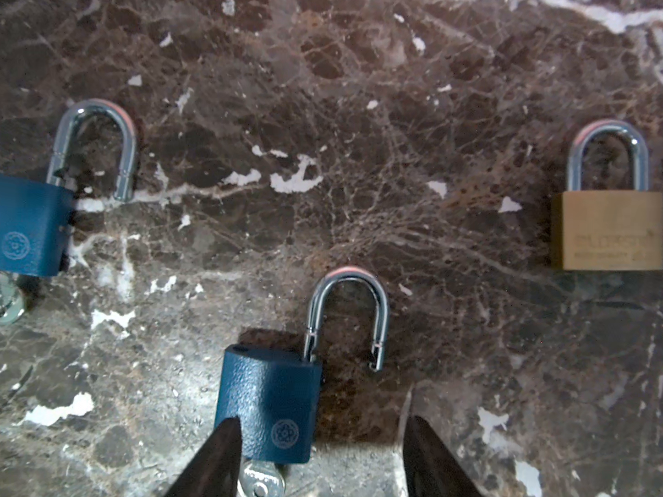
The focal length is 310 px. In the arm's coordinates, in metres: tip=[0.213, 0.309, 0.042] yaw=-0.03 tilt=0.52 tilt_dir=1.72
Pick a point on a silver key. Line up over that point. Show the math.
Silver key: pixel (262, 487)
Where the gripper would land: (322, 406)
Offset right in the image ≈ -0.024 m
Offset up in the image ≈ -0.033 m
Image right, in the arm's axes = (cos(yaw), sin(yaw)) = (cos(-0.03), sin(-0.03)) = (1.000, -0.030)
Image up, in the arm's axes = (-sin(yaw), cos(yaw)) = (0.030, 1.000)
Move = offset right × image right + offset up × image up = -0.024 × (1.000, -0.030) + (-0.033) × (0.030, 1.000) = (-0.025, -0.032) m
Target = tip + move = (0.213, 0.309) + (-0.025, -0.032) = (0.188, 0.277) m
Length of the move = √((-0.025)² + (-0.032)²) = 0.041 m
Lined up already (within 0.02 m)? 0.041 ≥ 0.02, so no
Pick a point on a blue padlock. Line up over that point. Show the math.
Blue padlock: pixel (271, 401)
Where the gripper would land: (322, 406)
Offset right in the image ≈ -0.018 m
Offset up in the image ≈ 0.002 m
Image right, in the arm's axes = (cos(yaw), sin(yaw)) = (cos(-0.03), sin(-0.03)) = (1.000, -0.030)
Image up, in the arm's axes = (-sin(yaw), cos(yaw)) = (0.030, 1.000)
Move = offset right × image right + offset up × image up = -0.018 × (1.000, -0.030) + 0.002 × (0.030, 1.000) = (-0.018, 0.003) m
Target = tip + move = (0.213, 0.309) + (-0.018, 0.003) = (0.195, 0.312) m
Length of the move = √((-0.018)² + 0.003²) = 0.018 m
Lined up already (within 0.02 m)? 0.018 < 0.02, so yes
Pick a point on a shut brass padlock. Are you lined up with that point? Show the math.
Shut brass padlock: pixel (607, 230)
Where the gripper would land: (322, 406)
Offset right in the image ≈ 0.101 m
Offset up in the image ≈ 0.060 m
Image right, in the arm's axes = (cos(yaw), sin(yaw)) = (cos(-0.03), sin(-0.03)) = (1.000, -0.030)
Image up, in the arm's axes = (-sin(yaw), cos(yaw)) = (0.030, 1.000)
Move = offset right × image right + offset up × image up = 0.101 × (1.000, -0.030) + 0.060 × (0.030, 1.000) = (0.103, 0.057) m
Target = tip + move = (0.213, 0.309) + (0.103, 0.057) = (0.316, 0.366) m
Length of the move = √(0.103² + 0.057²) = 0.118 m
Lined up (within 0.02 m)? 0.118 ≥ 0.02, so no
